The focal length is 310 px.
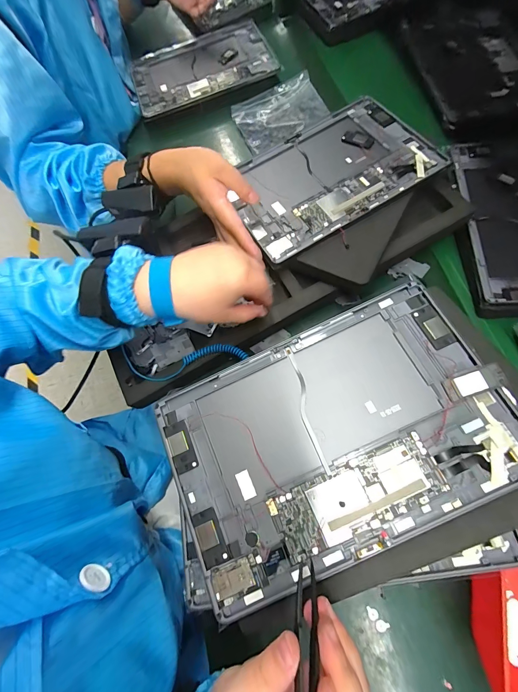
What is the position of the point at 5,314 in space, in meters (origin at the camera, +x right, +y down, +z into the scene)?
(-0.222, -0.027, 0.275)

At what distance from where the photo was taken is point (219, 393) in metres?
0.274

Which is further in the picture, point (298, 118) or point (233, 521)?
point (298, 118)

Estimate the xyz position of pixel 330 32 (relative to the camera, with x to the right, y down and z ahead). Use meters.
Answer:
(0.130, -0.571, 0.575)

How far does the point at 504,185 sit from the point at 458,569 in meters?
0.466

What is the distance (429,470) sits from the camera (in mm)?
227

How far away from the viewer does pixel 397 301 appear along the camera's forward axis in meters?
0.273

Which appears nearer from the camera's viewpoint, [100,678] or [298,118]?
[100,678]

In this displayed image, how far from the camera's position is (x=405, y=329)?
10.41 inches

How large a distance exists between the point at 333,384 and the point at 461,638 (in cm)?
26.1

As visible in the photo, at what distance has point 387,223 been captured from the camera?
371 mm

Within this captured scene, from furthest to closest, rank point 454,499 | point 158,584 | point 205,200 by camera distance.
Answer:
point 205,200
point 158,584
point 454,499

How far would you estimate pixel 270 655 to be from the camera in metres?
0.168

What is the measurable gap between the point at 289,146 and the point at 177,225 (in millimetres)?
189

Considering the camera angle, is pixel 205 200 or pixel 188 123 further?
pixel 188 123

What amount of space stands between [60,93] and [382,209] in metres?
0.433

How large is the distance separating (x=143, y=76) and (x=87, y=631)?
30.90 inches

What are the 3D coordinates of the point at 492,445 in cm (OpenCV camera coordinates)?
(16.8, 7.1, 22.5)

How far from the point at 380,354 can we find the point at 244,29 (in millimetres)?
700

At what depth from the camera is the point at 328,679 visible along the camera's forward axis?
0.157 m

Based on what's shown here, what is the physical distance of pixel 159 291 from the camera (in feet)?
0.930

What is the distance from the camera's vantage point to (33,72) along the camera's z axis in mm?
369

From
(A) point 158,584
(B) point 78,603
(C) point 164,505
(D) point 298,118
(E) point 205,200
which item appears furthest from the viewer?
(D) point 298,118
